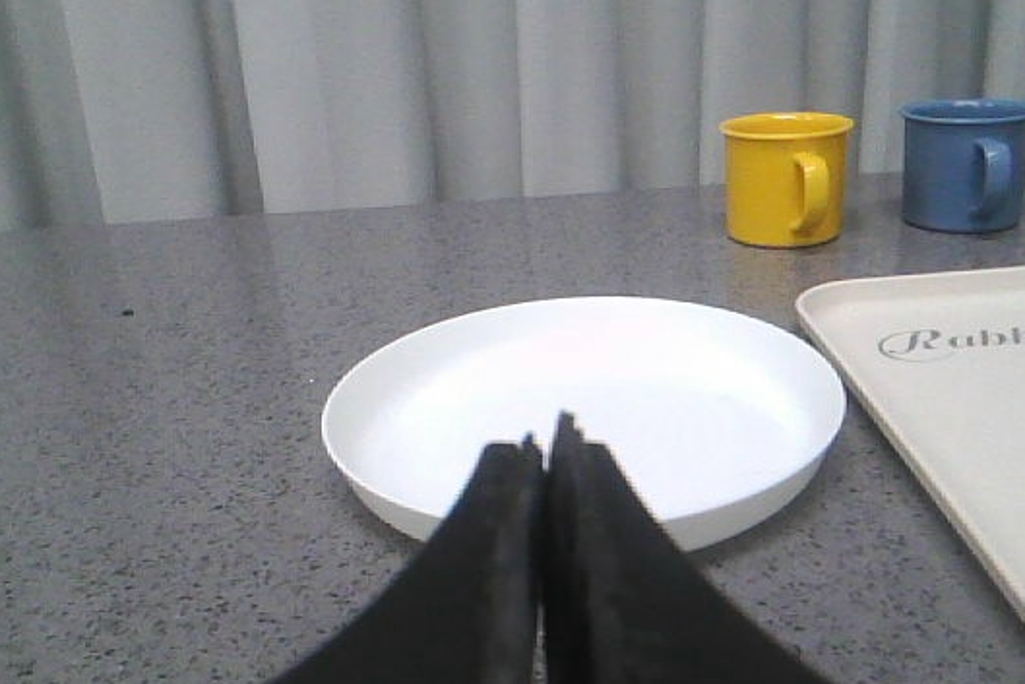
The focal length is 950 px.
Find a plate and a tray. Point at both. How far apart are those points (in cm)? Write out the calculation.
Plate: at (717, 409), depth ≈ 36.4 cm
Tray: at (1016, 384), depth ≈ 36.3 cm
Gap in the image plane ≈ 11.3 cm
Depth gap = 36.4 − 36.3 = 0.1 cm
Distance = √(gap in the image plane² + depth gap²) = √(11.3² + 0.1²) = 11.3 cm
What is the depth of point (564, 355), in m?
0.420
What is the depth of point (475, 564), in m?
0.088
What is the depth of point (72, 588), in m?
0.284
